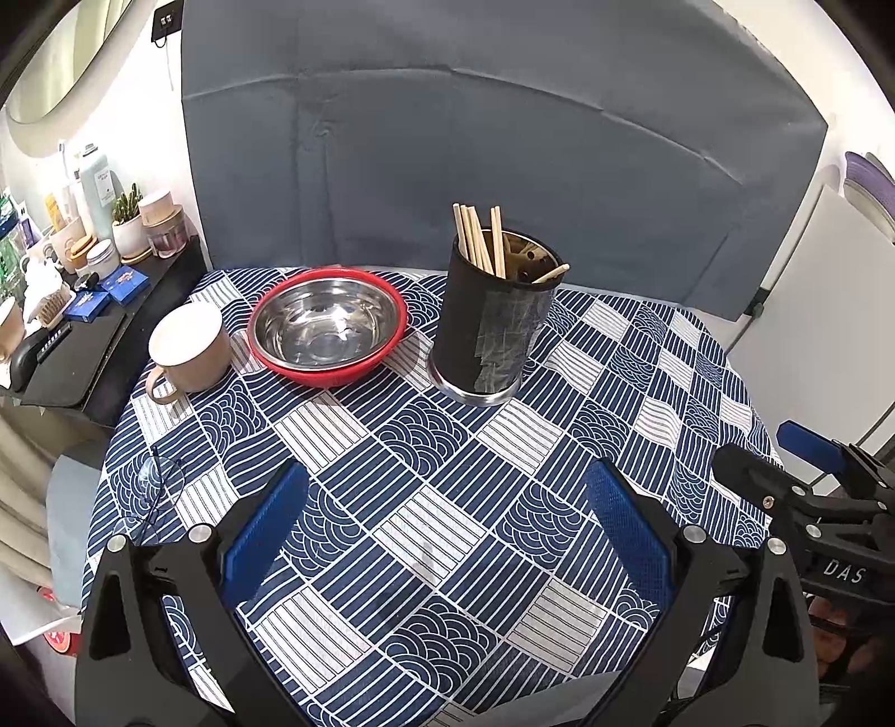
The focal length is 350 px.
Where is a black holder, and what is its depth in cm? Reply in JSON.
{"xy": [490, 329], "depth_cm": 30.3}
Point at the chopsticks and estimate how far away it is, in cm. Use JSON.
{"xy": [480, 241], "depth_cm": 32.7}
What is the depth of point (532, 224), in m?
0.48
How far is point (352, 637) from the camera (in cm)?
20.4
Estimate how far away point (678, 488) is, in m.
0.34
